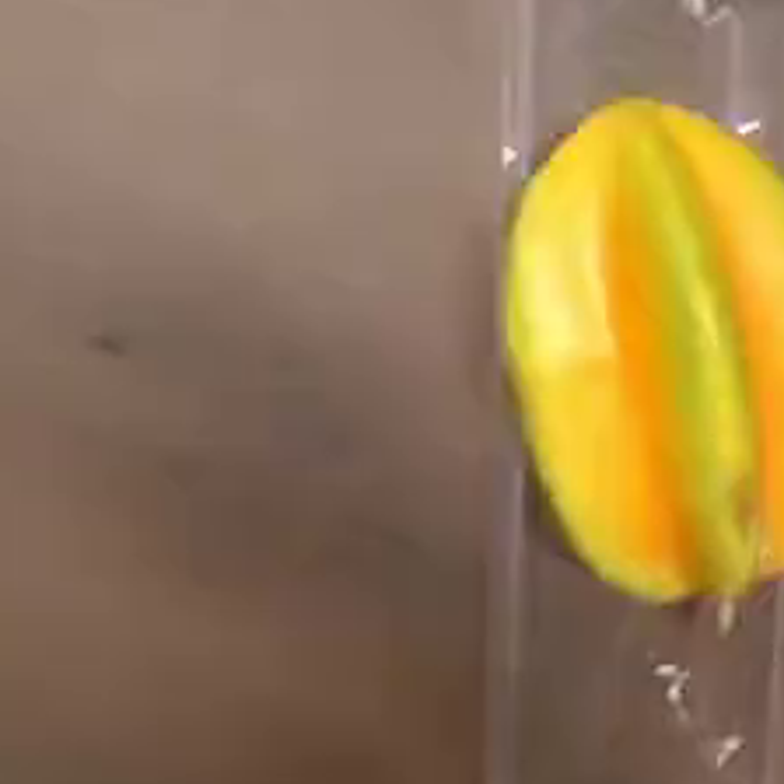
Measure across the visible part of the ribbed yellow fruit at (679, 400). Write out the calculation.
True size ≈ 10.0 cm
Edges: (679, 106), (679, 600)
Size in the image = 600 - 106 = 494 px
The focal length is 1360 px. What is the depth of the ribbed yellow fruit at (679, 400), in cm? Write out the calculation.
Depth = focal length × true size / size in the image = 1360 × 10.0 / 494 = 27.5 cm
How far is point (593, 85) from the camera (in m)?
0.303
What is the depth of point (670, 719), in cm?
34.3
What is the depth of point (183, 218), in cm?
29.9
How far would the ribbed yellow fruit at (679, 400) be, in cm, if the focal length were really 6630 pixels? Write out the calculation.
Depth = focal length × true size / size in the image = 6630 × 10.0 / 494 = 134.2 cm
